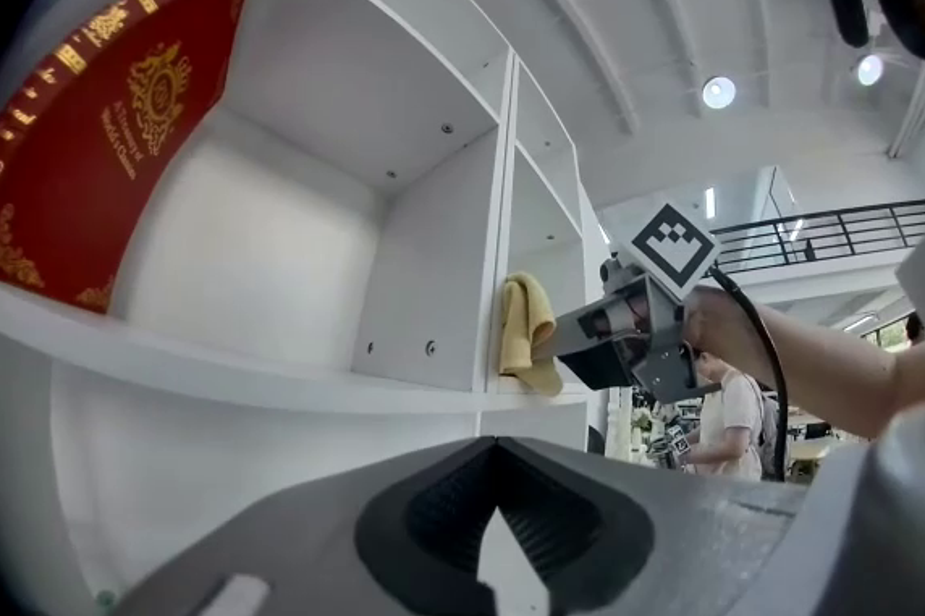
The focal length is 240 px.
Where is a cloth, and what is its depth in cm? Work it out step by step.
Location: (529, 330)
Edge pixels: (500, 333), (550, 333)
Size in the image = 550 - 500 = 50 px
Physical size ≈ 4.0 cm
Distance = focal length · physical size / size in the image = 240 · 4.0 / 50 = 19.2 cm
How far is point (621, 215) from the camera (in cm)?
373.6
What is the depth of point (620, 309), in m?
0.177
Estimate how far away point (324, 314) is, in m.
0.302
